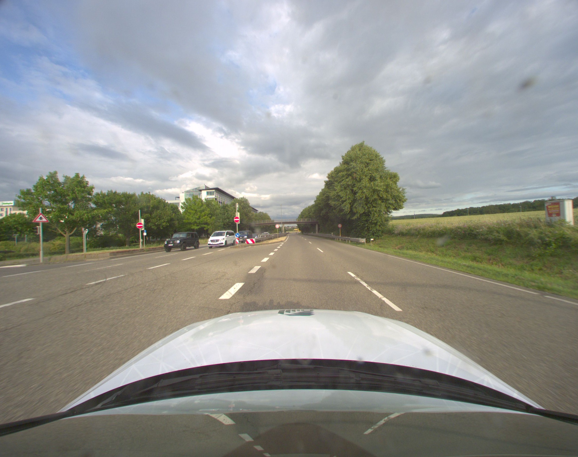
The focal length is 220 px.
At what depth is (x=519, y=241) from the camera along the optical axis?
10360 mm

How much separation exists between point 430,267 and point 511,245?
567 cm

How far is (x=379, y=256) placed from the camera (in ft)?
40.1

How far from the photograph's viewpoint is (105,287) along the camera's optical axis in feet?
21.1

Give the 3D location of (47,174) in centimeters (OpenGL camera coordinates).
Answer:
(-3034, 641, -2674)

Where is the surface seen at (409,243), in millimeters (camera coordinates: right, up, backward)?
(10178, -1386, -18820)

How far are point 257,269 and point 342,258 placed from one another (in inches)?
202

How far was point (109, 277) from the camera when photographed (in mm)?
8277

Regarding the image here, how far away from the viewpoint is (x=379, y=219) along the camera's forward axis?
82.6 feet

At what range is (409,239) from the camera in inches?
774

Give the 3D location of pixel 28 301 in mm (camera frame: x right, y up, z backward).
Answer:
(-6382, -1777, -5224)

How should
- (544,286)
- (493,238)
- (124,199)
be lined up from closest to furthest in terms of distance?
(544,286), (493,238), (124,199)

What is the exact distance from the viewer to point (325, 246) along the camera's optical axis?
2121cm

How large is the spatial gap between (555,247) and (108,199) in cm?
4926

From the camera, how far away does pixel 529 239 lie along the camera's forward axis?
9.86 meters

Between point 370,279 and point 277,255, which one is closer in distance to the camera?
point 370,279

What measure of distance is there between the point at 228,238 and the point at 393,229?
18905mm

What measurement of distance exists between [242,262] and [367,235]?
1991 centimetres

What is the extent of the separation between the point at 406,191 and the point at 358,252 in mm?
15602

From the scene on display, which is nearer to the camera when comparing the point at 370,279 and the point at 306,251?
the point at 370,279

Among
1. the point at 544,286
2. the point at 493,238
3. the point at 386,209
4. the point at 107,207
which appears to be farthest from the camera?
the point at 107,207

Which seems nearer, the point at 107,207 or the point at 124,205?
the point at 107,207

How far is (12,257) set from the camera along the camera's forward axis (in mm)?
28446
